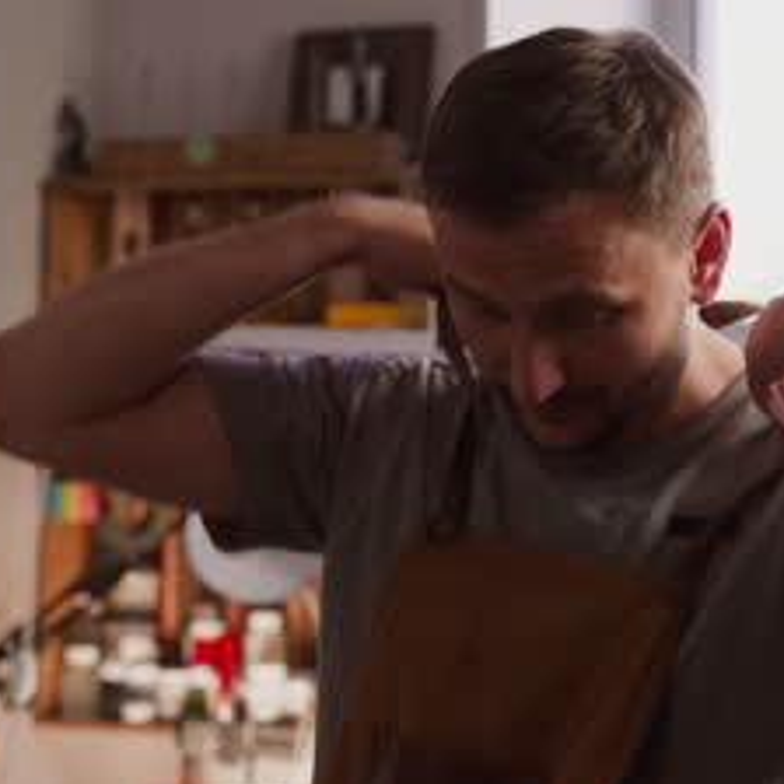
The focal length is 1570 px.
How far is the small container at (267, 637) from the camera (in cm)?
272.3
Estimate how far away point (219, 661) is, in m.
2.680
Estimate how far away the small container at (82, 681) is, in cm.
279.9
